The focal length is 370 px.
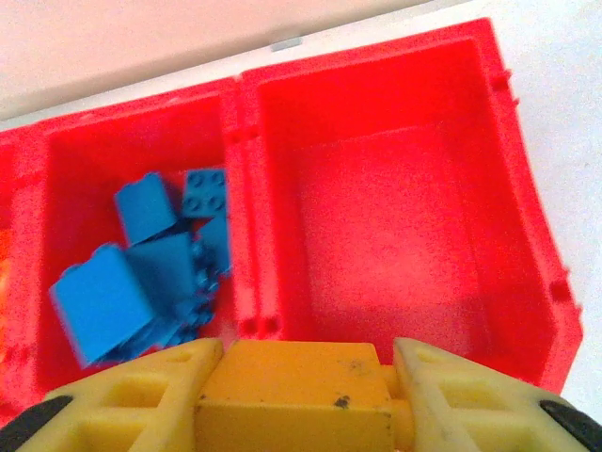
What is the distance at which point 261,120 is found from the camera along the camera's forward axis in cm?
17.5

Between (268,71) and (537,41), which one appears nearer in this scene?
(268,71)

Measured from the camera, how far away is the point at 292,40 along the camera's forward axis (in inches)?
11.04

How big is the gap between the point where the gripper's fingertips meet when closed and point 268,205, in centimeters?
8.4

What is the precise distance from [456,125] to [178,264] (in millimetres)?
168

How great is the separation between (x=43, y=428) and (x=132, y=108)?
17.1 centimetres

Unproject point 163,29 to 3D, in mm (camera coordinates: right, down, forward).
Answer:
(-94, -135, 252)

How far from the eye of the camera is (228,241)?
0.209m

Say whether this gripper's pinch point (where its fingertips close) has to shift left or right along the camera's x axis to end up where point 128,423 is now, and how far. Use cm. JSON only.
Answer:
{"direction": "left", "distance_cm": 2.8}

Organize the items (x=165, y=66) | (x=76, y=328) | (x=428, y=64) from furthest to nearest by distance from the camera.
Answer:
(x=165, y=66) → (x=428, y=64) → (x=76, y=328)

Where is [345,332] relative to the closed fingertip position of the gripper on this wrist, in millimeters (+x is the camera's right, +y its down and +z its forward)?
(26, 30, 126)

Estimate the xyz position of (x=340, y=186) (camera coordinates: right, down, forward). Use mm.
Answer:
(27, -25, 238)

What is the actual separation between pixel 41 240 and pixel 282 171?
128 millimetres

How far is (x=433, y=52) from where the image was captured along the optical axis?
0.553ft

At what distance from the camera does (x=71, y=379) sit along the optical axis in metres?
0.189

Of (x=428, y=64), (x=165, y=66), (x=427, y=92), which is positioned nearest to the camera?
(x=428, y=64)

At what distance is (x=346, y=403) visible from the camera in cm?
6.7

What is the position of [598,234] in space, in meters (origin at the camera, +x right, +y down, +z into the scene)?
(0.169, 0.005, 0.206)

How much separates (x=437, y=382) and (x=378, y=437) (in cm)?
1.5

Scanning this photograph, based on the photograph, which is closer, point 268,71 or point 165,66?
point 268,71

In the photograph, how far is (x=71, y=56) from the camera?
26.2 centimetres

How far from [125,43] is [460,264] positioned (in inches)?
10.54

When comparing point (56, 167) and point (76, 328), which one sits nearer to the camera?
point (76, 328)

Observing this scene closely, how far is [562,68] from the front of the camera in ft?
0.756

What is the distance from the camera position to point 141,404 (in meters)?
0.072

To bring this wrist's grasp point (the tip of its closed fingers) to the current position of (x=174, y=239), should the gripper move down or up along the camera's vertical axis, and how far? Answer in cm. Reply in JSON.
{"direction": "up", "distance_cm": 2.7}

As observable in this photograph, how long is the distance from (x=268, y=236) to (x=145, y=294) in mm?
56
